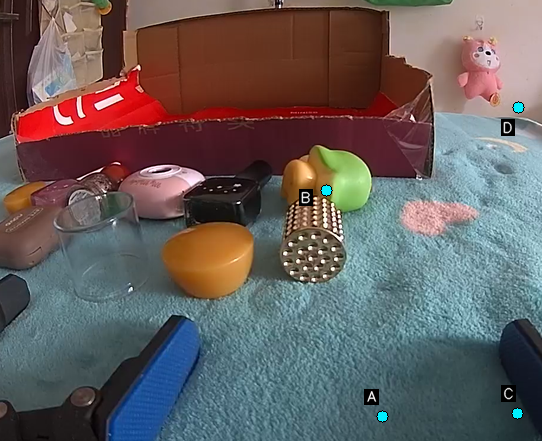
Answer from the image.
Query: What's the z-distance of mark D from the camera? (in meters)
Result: ~1.095 m
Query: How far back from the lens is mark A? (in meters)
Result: ~0.082 m
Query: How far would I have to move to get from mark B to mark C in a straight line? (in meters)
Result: ~0.133 m
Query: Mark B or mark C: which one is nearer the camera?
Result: Mark C
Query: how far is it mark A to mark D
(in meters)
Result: ~1.442 m
